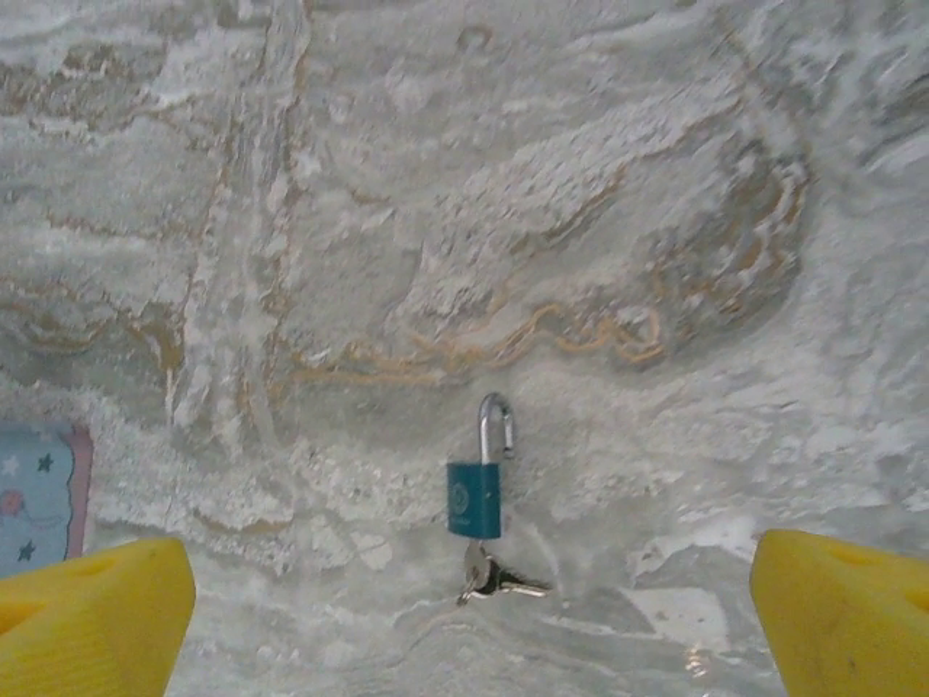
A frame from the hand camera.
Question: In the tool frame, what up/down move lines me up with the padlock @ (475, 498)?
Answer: 5.8 centimeters down.

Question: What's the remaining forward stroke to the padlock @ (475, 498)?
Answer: About 8.3 centimeters.

